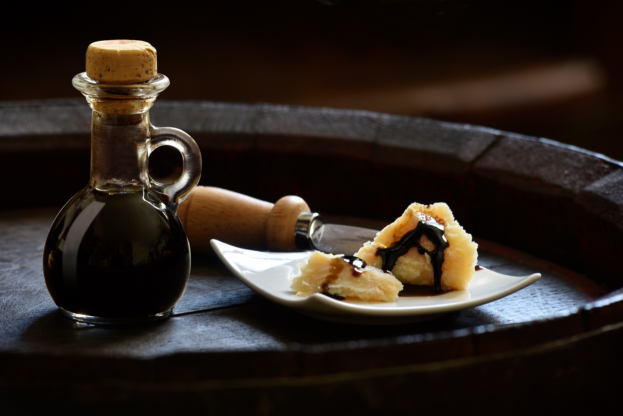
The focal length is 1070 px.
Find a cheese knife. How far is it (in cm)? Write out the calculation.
Pixel: (263, 223)
Edge pixels: (177, 212), (372, 238)
Apparent size = √((372 − 177)² + (238 − 212)²) = 197 px
Real size ≈ 10.7 cm
Depth = focal length × real size / apparent size = 1070 × 10.7 / 197 = 58.1 cm
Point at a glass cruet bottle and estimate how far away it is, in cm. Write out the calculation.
Pixel: (123, 199)
Edge pixels: (115, 322), (133, 42)
Apparent size = √((133 − 115)² + (322 − 42)²) = 281 px
Real size ≈ 12.4 cm
Depth = focal length × real size / apparent size = 1070 × 12.4 / 281 = 47.2 cm
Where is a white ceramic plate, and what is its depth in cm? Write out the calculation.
Pixel: (357, 312)
Edge pixels: (223, 262), (537, 279)
Apparent size = √((537 − 223)² + (279 − 262)²) = 314 px
Real size ≈ 14.4 cm
Depth = focal length × real size / apparent size = 1070 × 14.4 / 314 = 49.1 cm
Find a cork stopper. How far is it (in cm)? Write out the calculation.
Pixel: (121, 62)
Edge pixels: (87, 61), (155, 62)
Apparent size = √((155 − 87)² + (62 − 61)²) = 68 px
Real size ≈ 2.9 cm
Depth = focal length × real size / apparent size = 1070 × 2.9 / 68 = 45.6 cm
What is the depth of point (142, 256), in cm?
47.1
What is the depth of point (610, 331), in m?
0.424
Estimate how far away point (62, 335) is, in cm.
47.0
